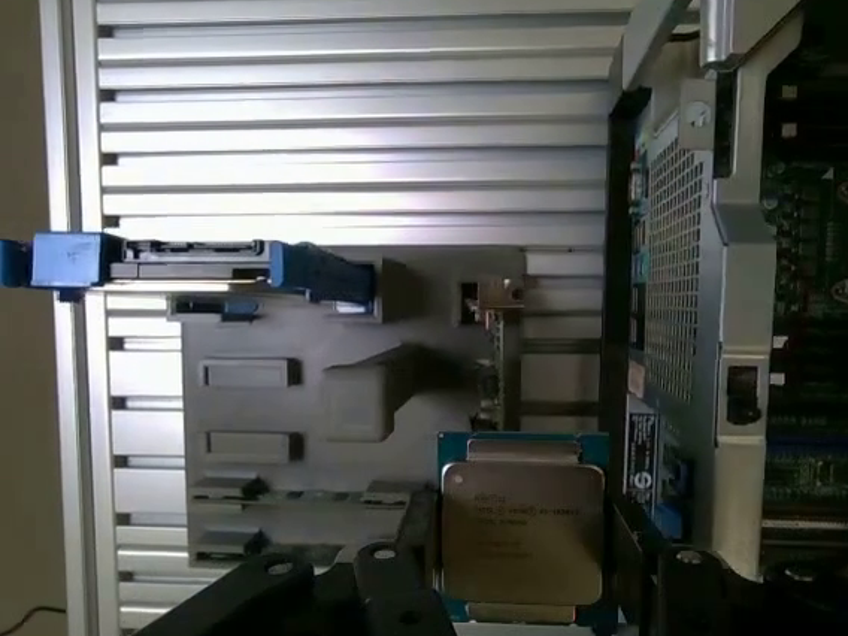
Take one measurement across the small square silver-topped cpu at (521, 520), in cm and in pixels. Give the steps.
True size ≈ 3.3 cm
Endpoints: (520, 604), (523, 462)
Size in pixels = √((523 − 520)² + (604 − 462)²) = 142 px
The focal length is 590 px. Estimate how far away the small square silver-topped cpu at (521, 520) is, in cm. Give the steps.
Depth = focal length × true size ÷ size in pixels = 590 × 3.3 ÷ 142 = 13.7 cm
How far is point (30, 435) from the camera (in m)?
1.262
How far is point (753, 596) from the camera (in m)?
0.095
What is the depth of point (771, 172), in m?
0.333
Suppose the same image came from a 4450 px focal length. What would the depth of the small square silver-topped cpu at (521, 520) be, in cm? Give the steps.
Depth = focal length × true size ÷ size in pixels = 4450 × 3.3 ÷ 142 = 103.4 cm
